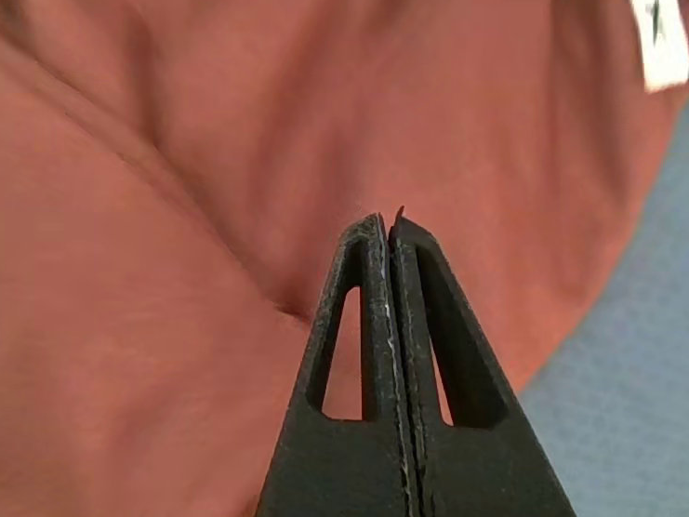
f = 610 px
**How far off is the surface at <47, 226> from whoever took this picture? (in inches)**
That's 7.8 inches.

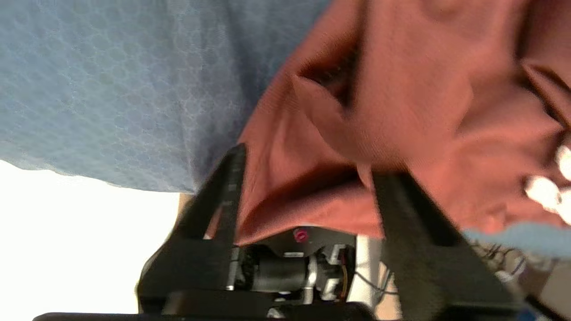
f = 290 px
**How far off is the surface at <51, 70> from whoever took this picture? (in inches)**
That's 5.5 inches.

